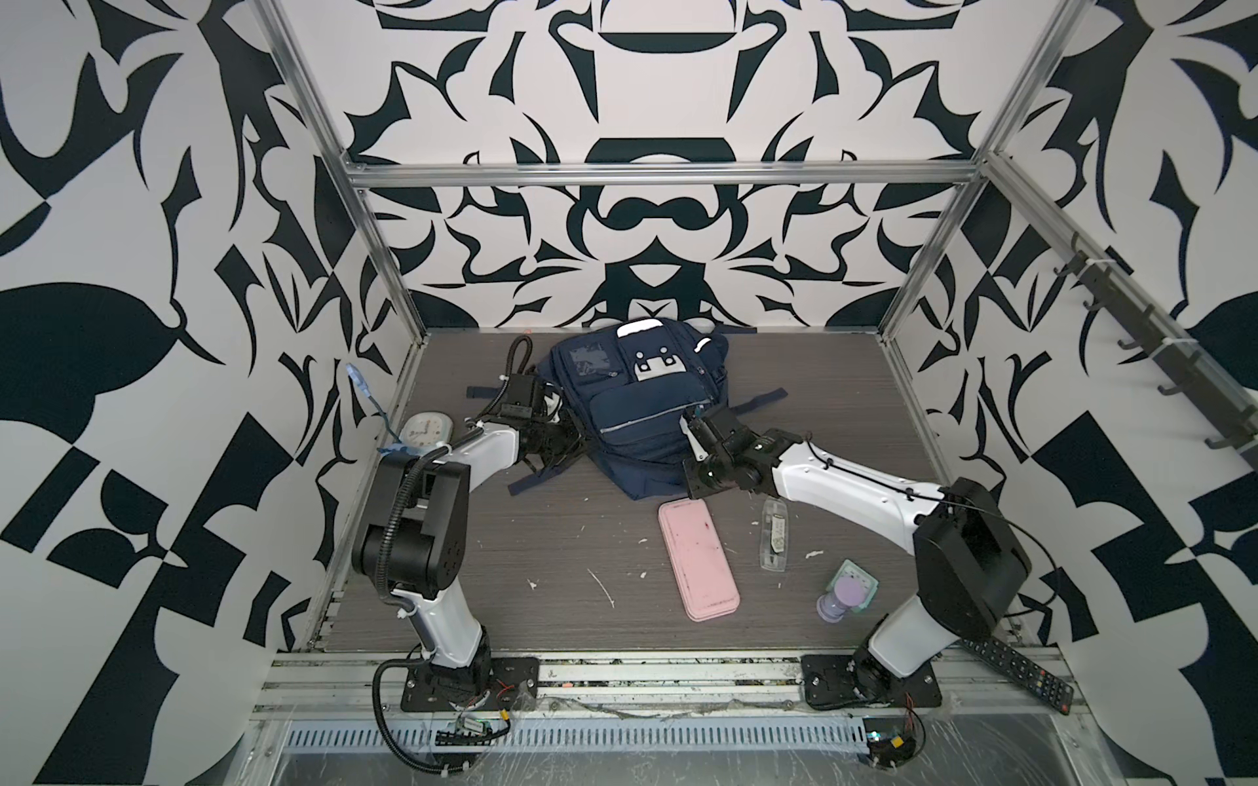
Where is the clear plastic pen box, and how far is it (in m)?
(774, 512), 0.928 m
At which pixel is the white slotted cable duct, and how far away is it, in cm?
(782, 731), 72.3 cm
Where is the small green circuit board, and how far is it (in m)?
(890, 742), 0.717 m
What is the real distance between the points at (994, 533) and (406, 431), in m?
0.976
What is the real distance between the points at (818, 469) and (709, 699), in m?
0.421
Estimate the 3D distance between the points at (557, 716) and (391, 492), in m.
0.461
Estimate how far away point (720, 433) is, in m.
0.692
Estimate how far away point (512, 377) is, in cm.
79.0
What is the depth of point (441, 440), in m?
0.995
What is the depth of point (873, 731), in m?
0.735
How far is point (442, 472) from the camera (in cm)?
50.7
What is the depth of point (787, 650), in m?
0.793
